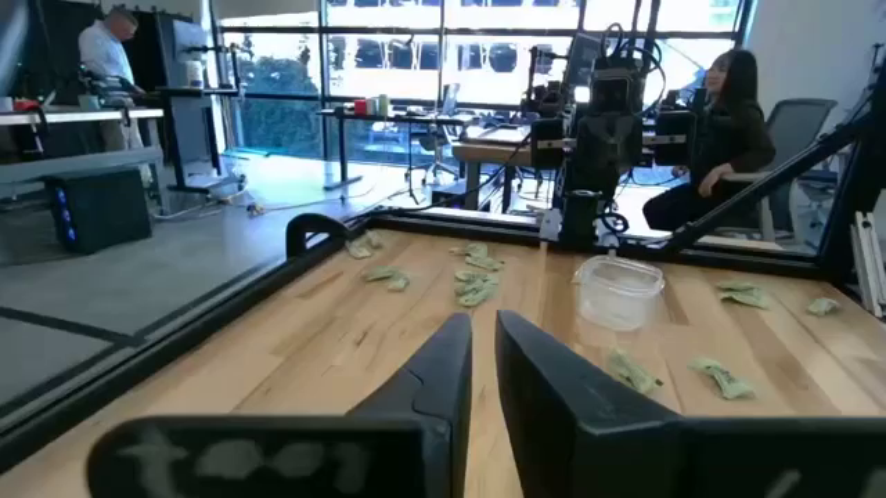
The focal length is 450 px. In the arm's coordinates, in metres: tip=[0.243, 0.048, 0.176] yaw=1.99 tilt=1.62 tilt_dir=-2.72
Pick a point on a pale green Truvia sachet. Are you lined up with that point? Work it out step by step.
Pale green Truvia sachet: pixel (737, 388)
Spot straight below the gripper: below the picture
Offset right in the picture ~ 0.258 m
Offset up in the picture ~ 0.245 m
Picture right, in the arm's axes = (cos(yaw), sin(yaw)) = (cos(1.99), sin(1.99)) = (-0.407, 0.913)
Picture up, in the arm's axes = (-sin(yaw), cos(yaw)) = (-0.913, -0.407)
Move = offset right * picture right + offset up * picture up = 0.258 * (-0.407, 0.913) + 0.245 * (-0.913, -0.407) = (-0.329, 0.136) m
Goal = tip + move = (0.243, 0.048) + (-0.329, 0.136) = (-0.086, 0.184) m
Length of the move = sqrt((-0.329)**2 + 0.136**2) = 0.356 m
Lined up (within 0.02 m)? 0.356 >= 0.02, so no
